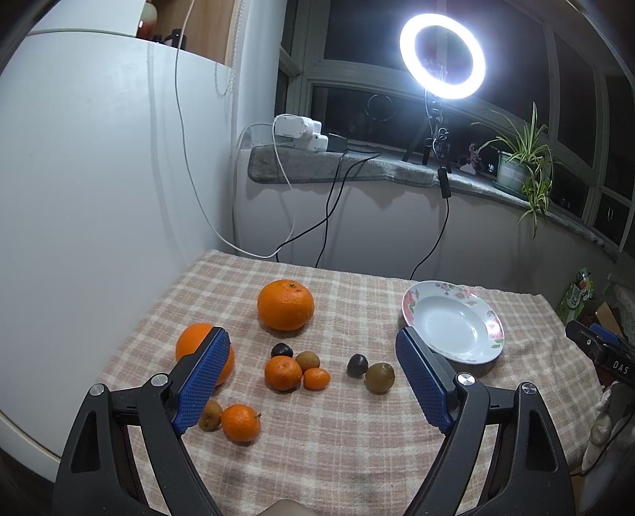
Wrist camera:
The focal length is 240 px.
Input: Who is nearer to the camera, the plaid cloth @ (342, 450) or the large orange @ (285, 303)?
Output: plaid cloth
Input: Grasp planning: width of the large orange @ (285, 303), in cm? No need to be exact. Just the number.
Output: 7
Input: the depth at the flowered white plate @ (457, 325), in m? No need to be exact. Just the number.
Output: 0.33
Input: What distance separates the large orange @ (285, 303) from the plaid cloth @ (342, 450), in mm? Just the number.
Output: 182
